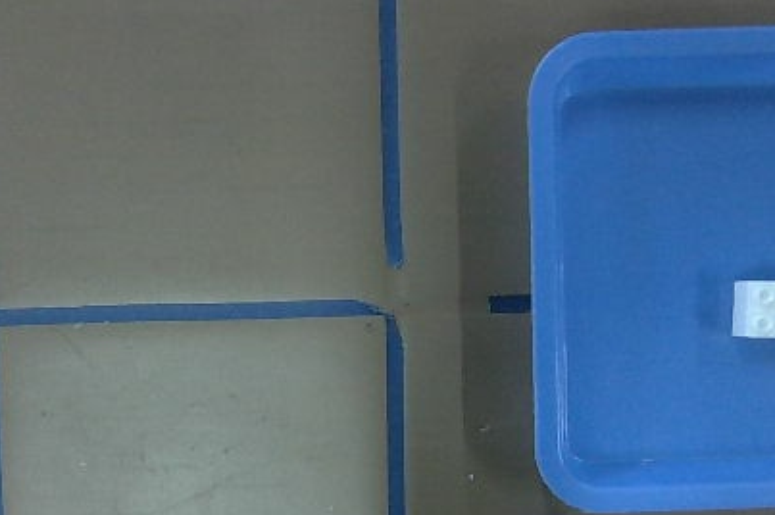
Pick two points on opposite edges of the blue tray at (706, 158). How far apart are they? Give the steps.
True size ≈ 26.3 cm
Opposite edges: (737, 29), (744, 505)
Apparent size = √((744 − 737)² + (505 − 29)²) = 476 px
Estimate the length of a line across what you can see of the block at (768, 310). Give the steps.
True size ≈ 3.2 cm
Opposite edges: (768, 281), (768, 337)
Apparent size = 337 − 281 = 56 px
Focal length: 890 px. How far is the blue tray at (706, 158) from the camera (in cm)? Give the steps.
Distance from the camera = focal length × true size ÷ apparent size = 890 × 26.3 ÷ 476 = 49.2 cm
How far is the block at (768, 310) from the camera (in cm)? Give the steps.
Distance from the camera = focal length × true size ÷ apparent size = 890 × 3.2 ÷ 56 = 50.9 cm
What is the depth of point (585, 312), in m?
0.526
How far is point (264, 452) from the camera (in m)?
0.532
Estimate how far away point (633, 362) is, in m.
0.528
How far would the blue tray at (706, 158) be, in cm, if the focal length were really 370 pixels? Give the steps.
Distance from the camera = focal length × true size ÷ apparent size = 370 × 26.3 ÷ 476 = 20.4 cm
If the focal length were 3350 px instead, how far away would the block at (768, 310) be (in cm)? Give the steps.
Distance from the camera = focal length × true size ÷ apparent size = 3350 × 3.2 ÷ 56 = 191.4 cm
